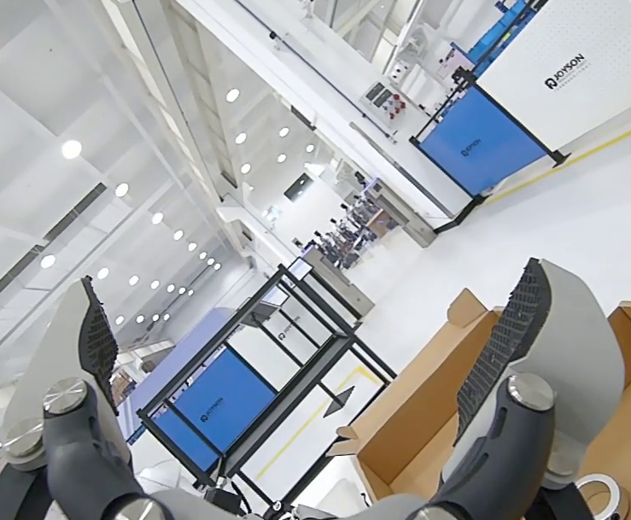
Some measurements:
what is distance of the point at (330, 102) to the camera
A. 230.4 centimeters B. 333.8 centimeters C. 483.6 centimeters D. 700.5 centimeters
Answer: B. 333.8 centimeters
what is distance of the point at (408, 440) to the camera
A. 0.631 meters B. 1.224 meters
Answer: A. 0.631 meters
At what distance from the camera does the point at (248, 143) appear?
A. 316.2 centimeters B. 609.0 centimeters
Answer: B. 609.0 centimeters
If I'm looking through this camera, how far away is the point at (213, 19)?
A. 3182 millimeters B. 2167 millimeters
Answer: A. 3182 millimeters
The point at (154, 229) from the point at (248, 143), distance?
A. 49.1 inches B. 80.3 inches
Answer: B. 80.3 inches
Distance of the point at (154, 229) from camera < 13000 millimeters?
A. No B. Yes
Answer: B. Yes
